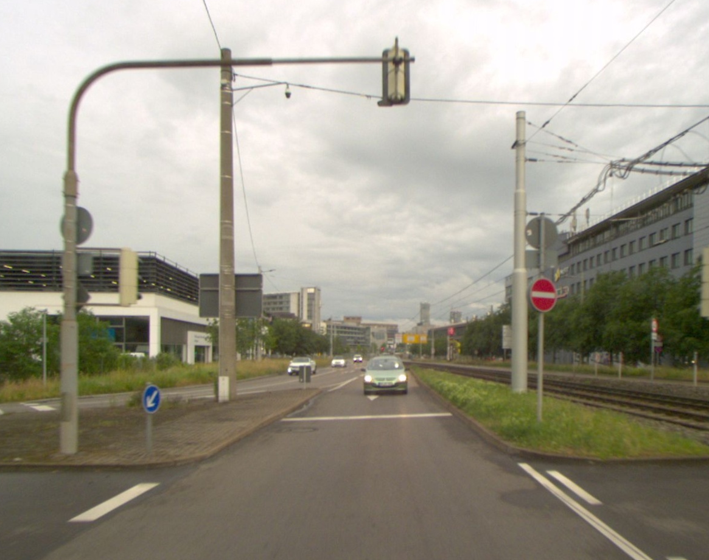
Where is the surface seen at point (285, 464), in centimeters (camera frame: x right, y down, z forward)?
(-106, 288, 832)

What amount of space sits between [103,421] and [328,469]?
8208 mm

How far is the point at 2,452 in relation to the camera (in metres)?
9.21

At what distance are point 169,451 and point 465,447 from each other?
200 inches

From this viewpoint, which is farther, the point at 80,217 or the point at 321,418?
the point at 321,418

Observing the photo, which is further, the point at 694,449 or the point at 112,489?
the point at 694,449

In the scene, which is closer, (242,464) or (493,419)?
(242,464)

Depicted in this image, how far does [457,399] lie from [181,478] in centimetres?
886

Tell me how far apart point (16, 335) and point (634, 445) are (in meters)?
32.7

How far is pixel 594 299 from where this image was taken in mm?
57336

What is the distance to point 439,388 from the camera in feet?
68.0

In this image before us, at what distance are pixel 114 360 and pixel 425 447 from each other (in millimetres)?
32758

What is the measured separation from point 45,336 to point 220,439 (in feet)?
82.6

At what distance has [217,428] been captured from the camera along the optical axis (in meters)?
12.2

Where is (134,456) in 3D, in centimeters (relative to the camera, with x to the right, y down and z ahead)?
(-358, 290, 887)

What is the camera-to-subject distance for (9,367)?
111ft

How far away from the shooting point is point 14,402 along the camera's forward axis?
944 inches

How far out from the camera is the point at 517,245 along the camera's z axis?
55.5ft

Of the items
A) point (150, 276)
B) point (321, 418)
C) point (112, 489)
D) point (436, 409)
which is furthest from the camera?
point (150, 276)

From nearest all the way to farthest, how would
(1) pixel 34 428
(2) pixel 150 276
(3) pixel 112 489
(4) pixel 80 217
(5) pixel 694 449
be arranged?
(3) pixel 112 489 < (5) pixel 694 449 < (4) pixel 80 217 < (1) pixel 34 428 < (2) pixel 150 276

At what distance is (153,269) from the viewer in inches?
2440

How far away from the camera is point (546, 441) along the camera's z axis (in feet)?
26.4

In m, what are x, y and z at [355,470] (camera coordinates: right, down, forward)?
(0.01, 2.75, 7.64)
